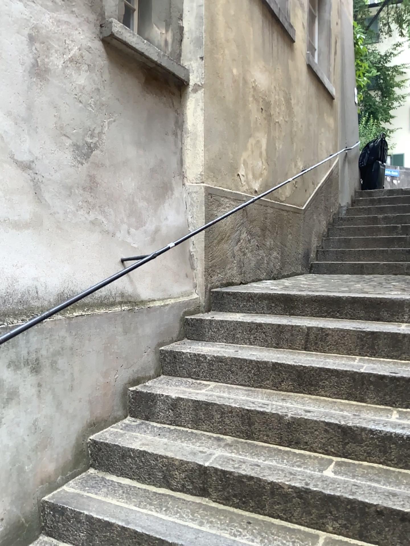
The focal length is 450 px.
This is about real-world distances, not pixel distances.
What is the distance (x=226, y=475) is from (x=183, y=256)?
1585 millimetres

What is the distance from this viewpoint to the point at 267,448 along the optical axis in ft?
6.79

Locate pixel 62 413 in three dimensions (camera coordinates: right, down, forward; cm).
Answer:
(-66, 68, 209)

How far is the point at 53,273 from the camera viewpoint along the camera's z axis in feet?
7.15

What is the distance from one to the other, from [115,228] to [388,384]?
166cm

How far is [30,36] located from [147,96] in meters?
0.92

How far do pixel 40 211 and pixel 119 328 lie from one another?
2.45 feet

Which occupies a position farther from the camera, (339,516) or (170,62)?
(170,62)

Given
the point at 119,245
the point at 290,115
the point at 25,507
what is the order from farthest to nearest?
the point at 290,115 > the point at 119,245 > the point at 25,507

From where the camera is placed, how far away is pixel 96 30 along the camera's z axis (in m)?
2.59

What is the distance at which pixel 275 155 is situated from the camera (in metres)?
4.53

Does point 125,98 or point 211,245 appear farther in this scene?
point 211,245

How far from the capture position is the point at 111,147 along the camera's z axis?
2.65m

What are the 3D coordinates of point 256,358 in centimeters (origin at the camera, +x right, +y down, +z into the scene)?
(29, 51, 252)

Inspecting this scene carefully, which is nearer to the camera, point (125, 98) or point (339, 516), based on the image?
point (339, 516)

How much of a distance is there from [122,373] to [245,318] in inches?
33.9

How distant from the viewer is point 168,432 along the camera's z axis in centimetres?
227

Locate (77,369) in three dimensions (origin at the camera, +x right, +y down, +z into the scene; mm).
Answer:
(-615, 493, 2191)

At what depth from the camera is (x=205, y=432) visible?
7.46ft

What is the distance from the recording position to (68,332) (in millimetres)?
2152

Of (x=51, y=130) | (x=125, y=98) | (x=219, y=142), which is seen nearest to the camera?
(x=51, y=130)

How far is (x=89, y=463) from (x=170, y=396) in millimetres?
499

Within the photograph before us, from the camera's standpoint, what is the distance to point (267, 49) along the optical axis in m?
4.37
